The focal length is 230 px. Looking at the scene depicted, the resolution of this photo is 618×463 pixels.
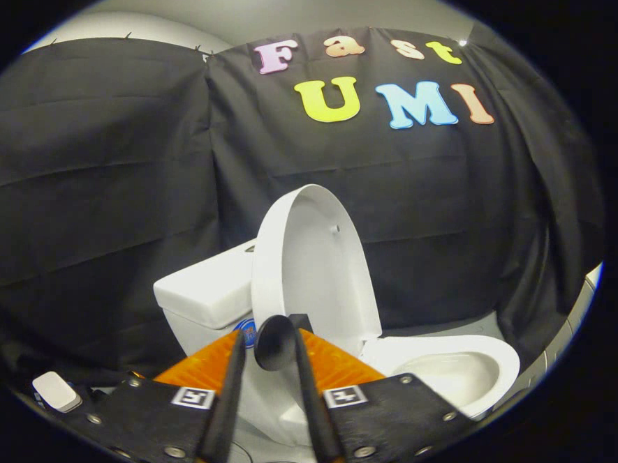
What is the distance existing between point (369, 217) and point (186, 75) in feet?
4.399

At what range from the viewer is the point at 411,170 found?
95.4cm

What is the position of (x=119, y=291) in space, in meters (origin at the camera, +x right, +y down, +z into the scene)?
(-0.654, 0.242, 0.574)

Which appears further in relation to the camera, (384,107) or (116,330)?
(384,107)

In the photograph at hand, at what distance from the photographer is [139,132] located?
68.3cm

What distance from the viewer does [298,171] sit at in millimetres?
1043

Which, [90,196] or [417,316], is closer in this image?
[90,196]

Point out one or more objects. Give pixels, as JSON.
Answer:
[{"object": "pale grey ceiling", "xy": [276, 5]}]

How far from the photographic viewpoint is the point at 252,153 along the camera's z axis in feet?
3.362

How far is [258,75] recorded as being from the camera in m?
1.008

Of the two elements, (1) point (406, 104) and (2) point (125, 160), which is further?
(1) point (406, 104)

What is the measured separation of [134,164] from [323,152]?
32.96 inches

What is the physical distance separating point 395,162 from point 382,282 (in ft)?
2.121

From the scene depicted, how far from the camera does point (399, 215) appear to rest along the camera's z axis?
98.7 centimetres

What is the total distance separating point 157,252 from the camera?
2.441 feet

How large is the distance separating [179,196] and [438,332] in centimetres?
141.9

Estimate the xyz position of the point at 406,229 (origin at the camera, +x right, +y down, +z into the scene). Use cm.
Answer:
(45.0, -1.5, 98.5)

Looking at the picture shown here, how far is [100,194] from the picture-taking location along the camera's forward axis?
558mm
